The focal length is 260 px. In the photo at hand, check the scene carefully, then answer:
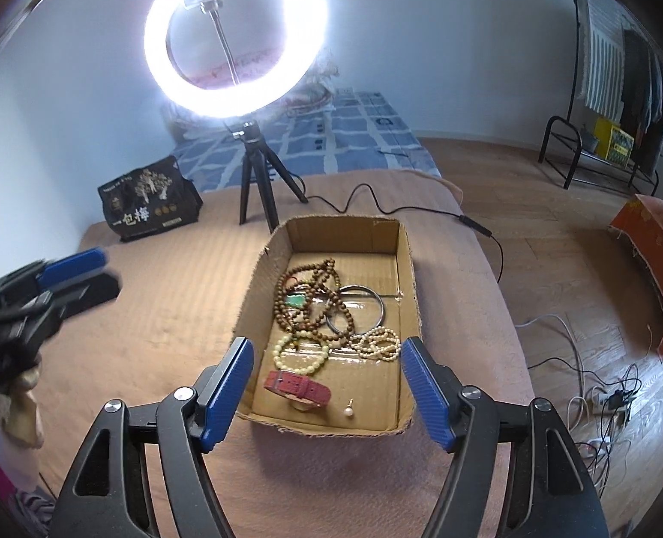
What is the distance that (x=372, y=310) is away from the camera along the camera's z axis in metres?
0.316

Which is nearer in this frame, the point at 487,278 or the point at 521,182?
the point at 487,278

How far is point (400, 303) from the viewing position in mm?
317

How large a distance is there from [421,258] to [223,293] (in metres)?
0.296

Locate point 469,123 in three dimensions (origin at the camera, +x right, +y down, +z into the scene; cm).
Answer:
(90.3, -95.2, 136.5)

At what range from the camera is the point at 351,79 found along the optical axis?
123.2cm

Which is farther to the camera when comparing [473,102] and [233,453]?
[473,102]

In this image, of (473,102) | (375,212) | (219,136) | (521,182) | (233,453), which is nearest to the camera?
(233,453)

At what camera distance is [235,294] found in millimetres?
362

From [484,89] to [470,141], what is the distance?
0.392m

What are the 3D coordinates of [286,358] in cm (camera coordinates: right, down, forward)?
(-5.1, 10.1, 28.4)

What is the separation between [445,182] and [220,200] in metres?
0.495

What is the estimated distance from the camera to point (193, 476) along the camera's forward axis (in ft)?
0.135

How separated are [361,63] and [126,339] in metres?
1.608

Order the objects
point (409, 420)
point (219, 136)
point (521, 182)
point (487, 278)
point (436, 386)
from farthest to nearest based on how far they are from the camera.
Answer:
point (521, 182), point (219, 136), point (487, 278), point (409, 420), point (436, 386)

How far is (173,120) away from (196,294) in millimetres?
1008

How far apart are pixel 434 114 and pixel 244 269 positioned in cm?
157.9

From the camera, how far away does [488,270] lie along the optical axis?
35.4 centimetres

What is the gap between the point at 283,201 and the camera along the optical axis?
20.06 inches

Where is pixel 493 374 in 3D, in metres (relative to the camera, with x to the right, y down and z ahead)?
(0.190, 0.123, 0.248)

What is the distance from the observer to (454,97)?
1248mm

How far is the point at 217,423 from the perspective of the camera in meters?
0.068
